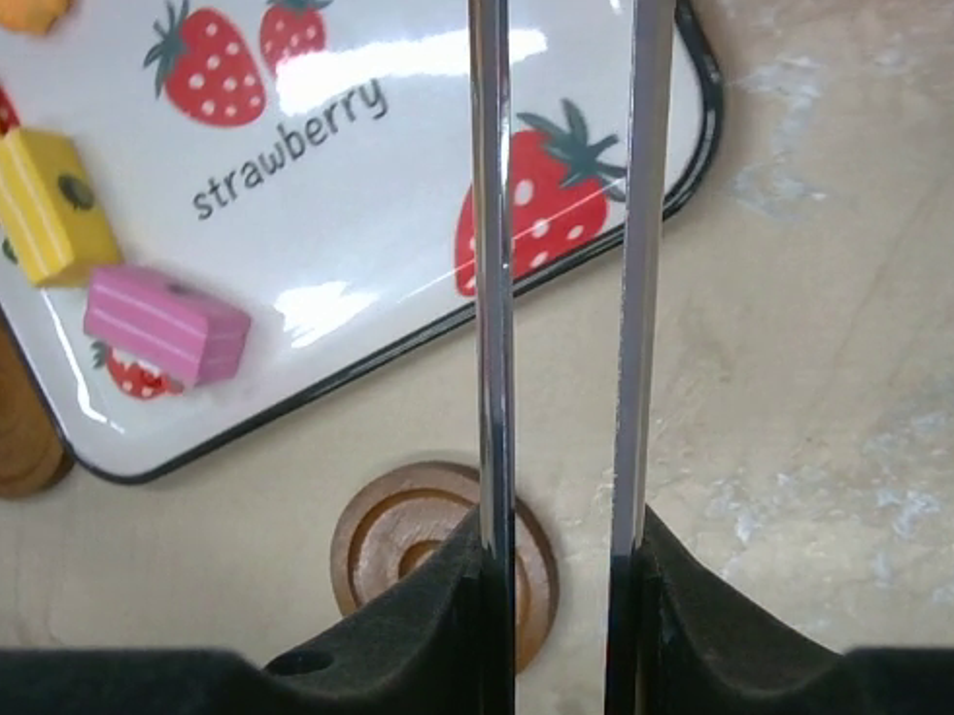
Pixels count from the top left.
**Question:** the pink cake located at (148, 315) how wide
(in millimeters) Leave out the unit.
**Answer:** 38

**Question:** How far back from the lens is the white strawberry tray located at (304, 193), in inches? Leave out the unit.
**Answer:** 13.2

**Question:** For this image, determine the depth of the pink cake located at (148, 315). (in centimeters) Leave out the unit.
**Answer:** 33.6

